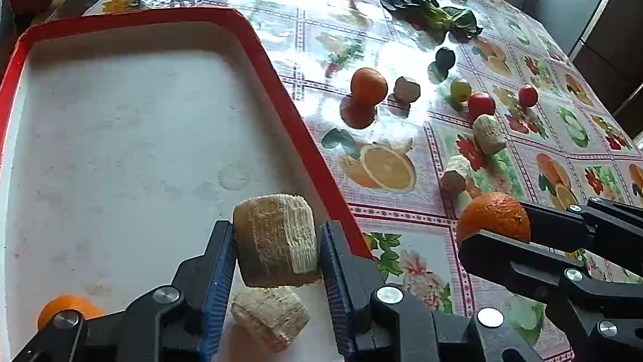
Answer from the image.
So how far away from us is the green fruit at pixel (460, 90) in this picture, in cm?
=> Roughly 32.8 cm.
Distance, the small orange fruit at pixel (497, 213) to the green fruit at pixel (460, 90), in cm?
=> Roughly 25.4 cm.
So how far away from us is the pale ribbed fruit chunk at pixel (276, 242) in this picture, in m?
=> Roughly 0.106 m.
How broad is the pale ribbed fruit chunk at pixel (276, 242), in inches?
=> Roughly 1.0 in.
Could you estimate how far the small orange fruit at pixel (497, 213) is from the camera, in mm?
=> Roughly 115 mm.
